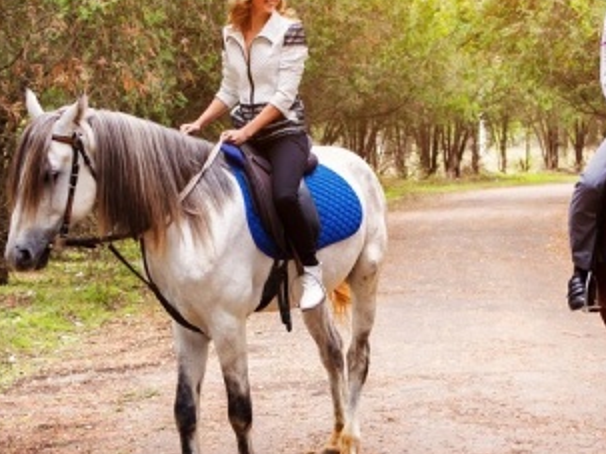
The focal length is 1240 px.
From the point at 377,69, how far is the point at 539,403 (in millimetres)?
27927

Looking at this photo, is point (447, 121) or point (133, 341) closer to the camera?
point (133, 341)

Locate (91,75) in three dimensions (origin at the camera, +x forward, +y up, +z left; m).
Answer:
(14.26, 1.74, 2.42)

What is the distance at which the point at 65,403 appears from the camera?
35.6ft

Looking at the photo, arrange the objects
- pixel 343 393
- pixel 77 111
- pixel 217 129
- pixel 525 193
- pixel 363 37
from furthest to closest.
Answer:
pixel 525 193, pixel 363 37, pixel 217 129, pixel 343 393, pixel 77 111

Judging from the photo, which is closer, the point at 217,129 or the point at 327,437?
the point at 327,437

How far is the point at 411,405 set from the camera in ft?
32.2

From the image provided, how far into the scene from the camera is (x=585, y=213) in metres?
6.92

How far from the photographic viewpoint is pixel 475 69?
44.5m

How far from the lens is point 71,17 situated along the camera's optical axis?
1552 cm

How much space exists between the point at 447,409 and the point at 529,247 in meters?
14.8

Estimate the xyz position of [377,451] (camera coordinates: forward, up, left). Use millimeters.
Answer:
(8298, -1488, -493)

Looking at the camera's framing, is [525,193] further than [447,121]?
No

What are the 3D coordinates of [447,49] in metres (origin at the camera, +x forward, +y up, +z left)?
(43.81, 6.31, -5.11)

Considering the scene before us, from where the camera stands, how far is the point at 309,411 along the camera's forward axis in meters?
9.88

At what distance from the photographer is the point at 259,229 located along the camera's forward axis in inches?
277

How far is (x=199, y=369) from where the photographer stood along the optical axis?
7043 mm

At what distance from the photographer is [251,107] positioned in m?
7.22

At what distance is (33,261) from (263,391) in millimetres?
4919

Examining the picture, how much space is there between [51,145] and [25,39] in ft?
15.7

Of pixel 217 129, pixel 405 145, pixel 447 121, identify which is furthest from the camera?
pixel 405 145

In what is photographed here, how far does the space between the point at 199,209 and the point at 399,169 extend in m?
62.5

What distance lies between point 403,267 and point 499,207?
58.0 ft
